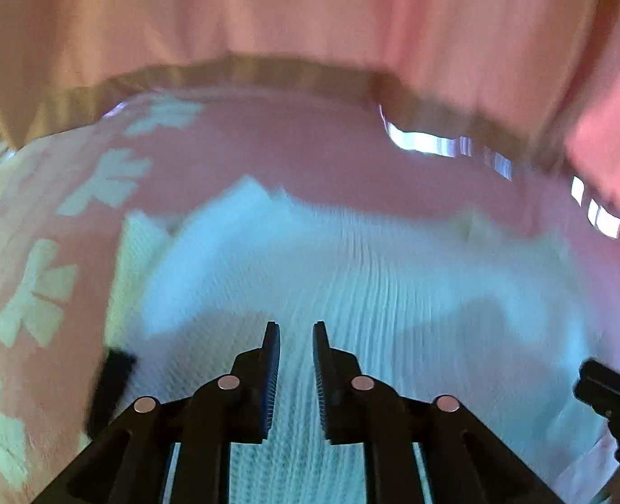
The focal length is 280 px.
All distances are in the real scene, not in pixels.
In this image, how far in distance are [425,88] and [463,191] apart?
0.138m

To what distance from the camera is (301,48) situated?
29.0cm

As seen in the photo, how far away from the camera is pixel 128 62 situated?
23.2cm

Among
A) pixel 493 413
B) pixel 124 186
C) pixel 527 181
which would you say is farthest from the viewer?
pixel 527 181

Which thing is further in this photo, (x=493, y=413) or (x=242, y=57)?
(x=242, y=57)

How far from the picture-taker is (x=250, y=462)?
113mm

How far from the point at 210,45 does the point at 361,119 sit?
0.230 meters

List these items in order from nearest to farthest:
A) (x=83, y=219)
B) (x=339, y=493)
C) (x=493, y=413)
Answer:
(x=339, y=493) < (x=493, y=413) < (x=83, y=219)

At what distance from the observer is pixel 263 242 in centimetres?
20.0

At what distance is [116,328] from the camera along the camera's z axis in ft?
0.453

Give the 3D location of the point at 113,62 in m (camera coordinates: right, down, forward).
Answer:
(-0.240, -0.242, 0.220)

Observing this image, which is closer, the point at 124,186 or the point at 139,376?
the point at 139,376

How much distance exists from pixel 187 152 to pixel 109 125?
164 mm

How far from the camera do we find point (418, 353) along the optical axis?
0.166 metres

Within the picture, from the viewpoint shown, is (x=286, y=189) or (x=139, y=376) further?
(x=286, y=189)

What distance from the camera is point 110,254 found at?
18.2 cm

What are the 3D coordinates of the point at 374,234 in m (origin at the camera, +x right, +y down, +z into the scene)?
(0.053, -0.015, 0.228)

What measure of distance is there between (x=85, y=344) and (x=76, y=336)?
12 millimetres

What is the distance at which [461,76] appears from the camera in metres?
0.262

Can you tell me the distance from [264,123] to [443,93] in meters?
0.234

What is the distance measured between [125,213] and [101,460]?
0.726 feet

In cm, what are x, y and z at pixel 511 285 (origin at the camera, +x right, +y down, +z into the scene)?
(18.9, 2.9, 20.9)

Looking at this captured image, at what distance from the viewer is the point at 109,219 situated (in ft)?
0.662
